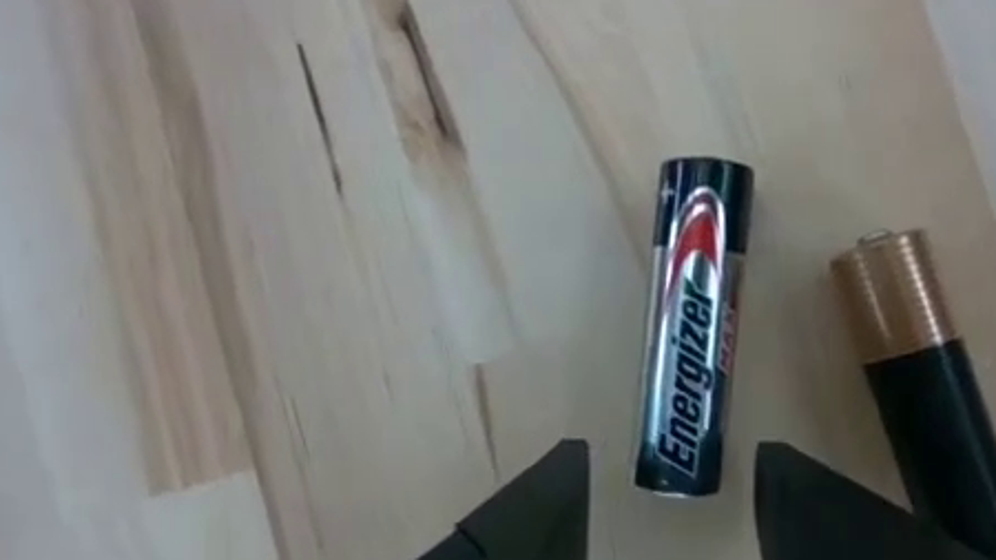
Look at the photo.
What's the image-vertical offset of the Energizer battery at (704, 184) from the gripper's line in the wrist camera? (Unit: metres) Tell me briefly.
Looks like 0.042 m up.
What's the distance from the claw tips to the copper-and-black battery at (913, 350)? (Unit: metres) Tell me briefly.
My estimate: 0.039 m.
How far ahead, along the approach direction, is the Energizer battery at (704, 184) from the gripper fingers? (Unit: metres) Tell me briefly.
Around 0.008 m to go.
